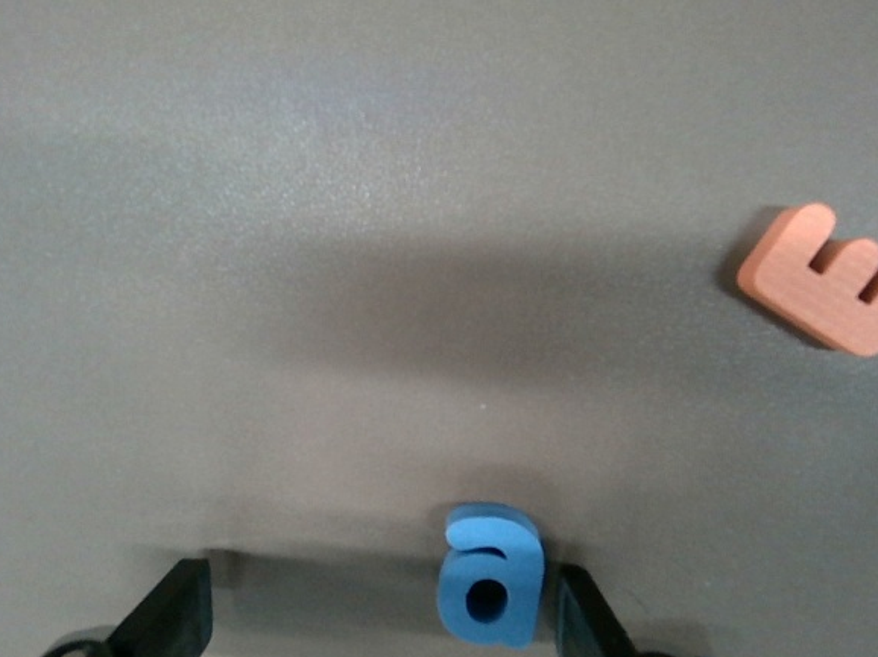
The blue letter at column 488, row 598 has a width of 23 mm.
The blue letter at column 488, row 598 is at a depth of 144 mm.
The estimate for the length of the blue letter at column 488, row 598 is 34 mm.
